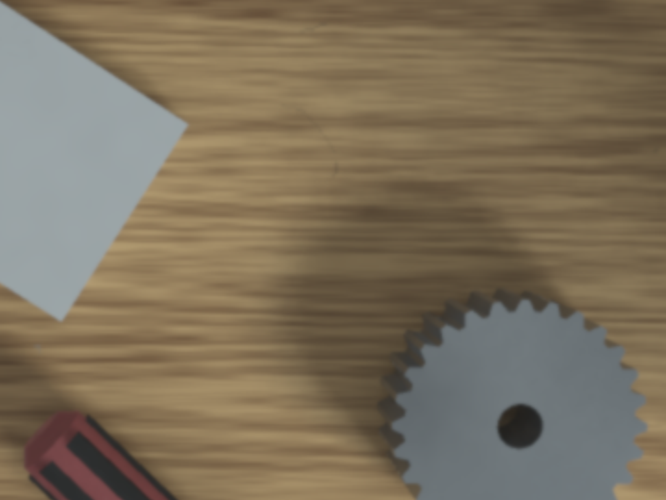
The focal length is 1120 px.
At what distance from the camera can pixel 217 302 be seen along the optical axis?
23.7 centimetres

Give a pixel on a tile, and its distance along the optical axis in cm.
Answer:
(24,158), 22.1 cm

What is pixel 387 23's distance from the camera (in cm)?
23.6

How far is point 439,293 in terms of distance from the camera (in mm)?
244

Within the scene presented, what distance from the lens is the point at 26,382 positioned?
0.763ft

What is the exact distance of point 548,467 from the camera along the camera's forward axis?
0.234 metres

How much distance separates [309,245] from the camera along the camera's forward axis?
0.239m

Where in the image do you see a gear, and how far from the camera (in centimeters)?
(544, 436), 23.3 centimeters

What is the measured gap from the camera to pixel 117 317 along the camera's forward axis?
0.234 meters
